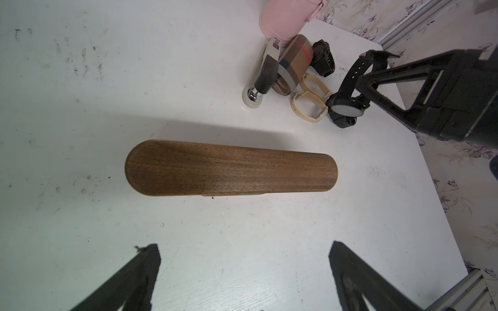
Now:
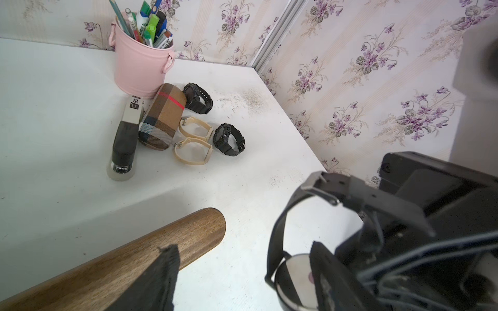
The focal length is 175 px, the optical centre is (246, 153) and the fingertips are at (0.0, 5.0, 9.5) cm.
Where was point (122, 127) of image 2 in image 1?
[268, 59]
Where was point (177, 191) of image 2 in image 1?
[286, 136]
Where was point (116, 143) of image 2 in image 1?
[264, 70]
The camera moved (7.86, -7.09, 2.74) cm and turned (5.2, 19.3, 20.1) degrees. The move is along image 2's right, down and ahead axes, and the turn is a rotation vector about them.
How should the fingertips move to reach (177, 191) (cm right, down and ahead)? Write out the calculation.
Same point in image 1: (286, 136)
Lens distortion: small
With the camera's turn undone = (286, 136) rotated by (-5.2, -19.3, -20.1) degrees = (222, 150)
Shift in x = 222 - 177 = 45 px
Pixels from centre = 222 - 246 = -24 px
Depth = (focal length × move right - pixels from centre × move ahead) / shift = (175 × 7.86 - (-24) × 2.74) / 45 = (1375.5 - (-65.76)) / 45 = 1441.26 / 45 = 32.0 cm
Right of the camera ≈ -12.6 cm
Down from the camera ≈ 6.7 cm
From the fingertips = (right, down, depth) - fingertips = (-12.6, 6.7, 32.0) - (0.0, 5.0, 9.5) = (-12.6, 1.7, 22.5) cm
Would the fingertips close on that exact spot? no
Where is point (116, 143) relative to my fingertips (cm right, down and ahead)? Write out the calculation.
Same point in image 1: (264, 70)
Lens distortion: small
With the camera's turn undone = (264, 70) rotated by (-5.2, -19.3, -20.1) degrees = (178, 94)
Shift in x = 178 - 116 = 62 px
Pixels from centre = 178 - 246 = -68 px
Depth = (focal length × move right - pixels from centre × move ahead) / shift = (175 × 7.86 - (-68) × 2.74) / 62 = (1375.5 - (-186.32)) / 62 = 1561.82 / 62 = 25.2 cm
Right of the camera = (x - centre x) × depth / focal length = (116 - 246) × 25.2 / 175 = -18.7 cm
Down from the camera = (y - centre y) × depth / focal length = (143 - 153) × 25.2 / 175 = -1.4 cm
From the fingertips = (right, down, depth) - fingertips = (-18.7, -1.4, 25.2) - (0.0, 5.0, 9.5) = (-18.7, -6.4, 15.7) cm
Would the fingertips close on that exact spot? no
